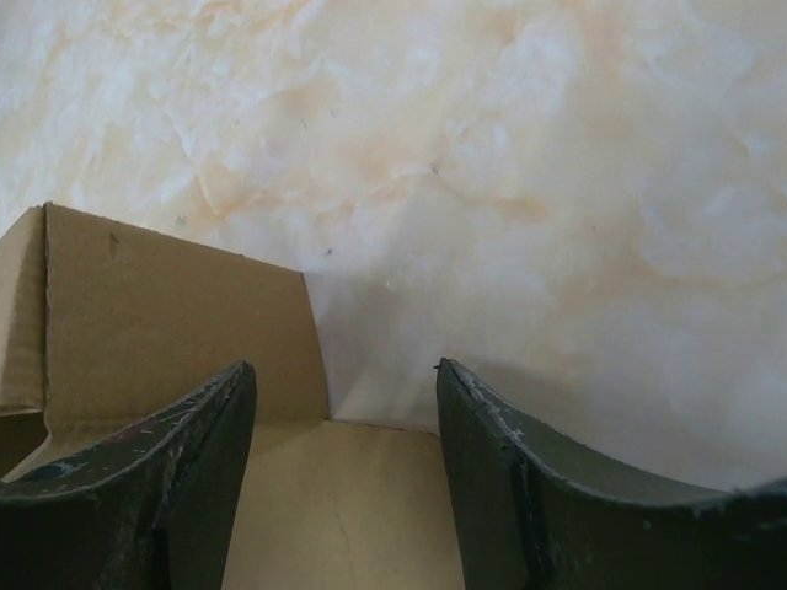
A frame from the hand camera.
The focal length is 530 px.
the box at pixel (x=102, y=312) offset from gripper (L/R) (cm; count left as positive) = 5.6
